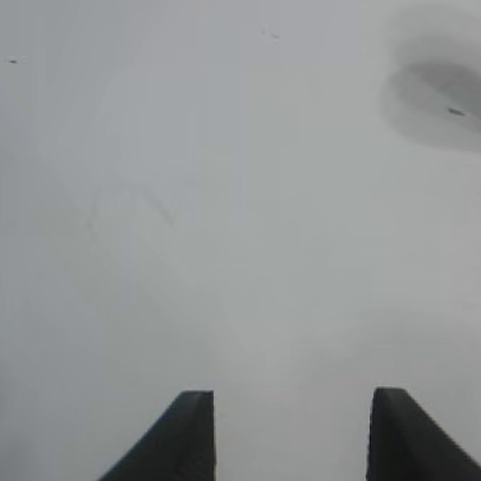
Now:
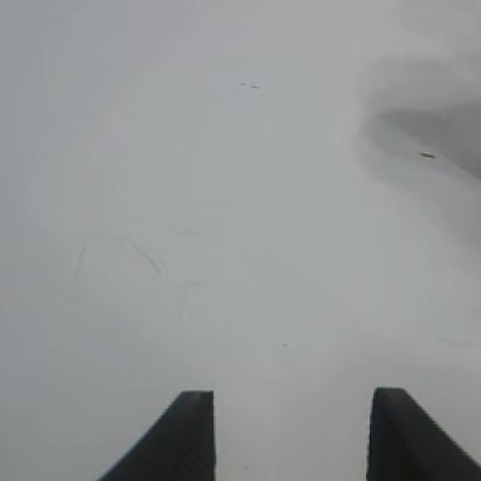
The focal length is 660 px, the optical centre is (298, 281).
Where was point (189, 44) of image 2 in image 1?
out of view
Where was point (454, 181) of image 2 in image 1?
out of view
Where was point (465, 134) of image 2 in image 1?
out of view
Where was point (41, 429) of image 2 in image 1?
[61, 380]
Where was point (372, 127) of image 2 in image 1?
[400, 80]
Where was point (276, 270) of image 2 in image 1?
[296, 229]
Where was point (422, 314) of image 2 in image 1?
[442, 278]
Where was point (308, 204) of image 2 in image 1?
[331, 160]
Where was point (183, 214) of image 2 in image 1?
[203, 167]
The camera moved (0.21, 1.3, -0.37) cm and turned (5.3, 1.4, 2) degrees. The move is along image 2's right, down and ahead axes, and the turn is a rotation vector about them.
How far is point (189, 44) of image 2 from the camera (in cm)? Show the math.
In image 1: out of view, so can't triangulate
Depth: about 58.0 cm
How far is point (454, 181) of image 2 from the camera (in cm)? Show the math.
In image 1: out of view, so can't triangulate
Depth: about 49.3 cm
